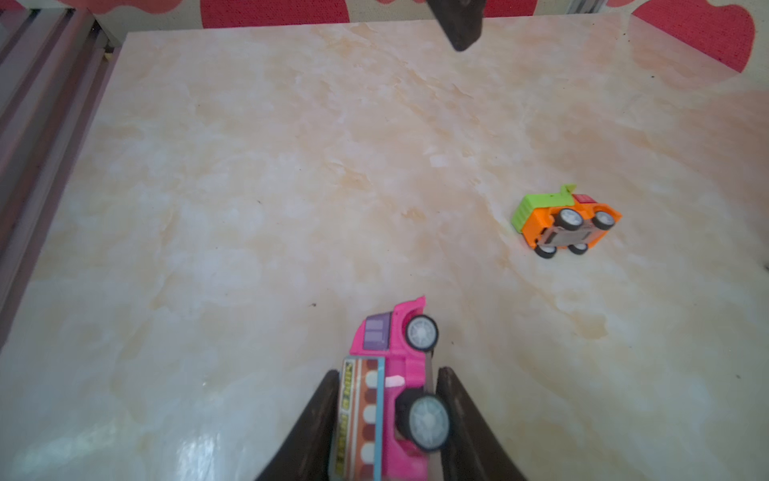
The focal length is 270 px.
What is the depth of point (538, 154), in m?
0.225
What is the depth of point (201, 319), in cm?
13.3
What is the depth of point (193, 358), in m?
0.123
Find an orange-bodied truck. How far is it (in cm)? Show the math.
Location: (562, 219)
Endpoints: (533, 249), (584, 195)
Apparent size = √((584 - 533)² + (249 - 195)²) = 74 px
Real size ≈ 4.4 cm
Depth = focal length · real size / apparent size = 270 · 4.4 / 74 = 16.1 cm
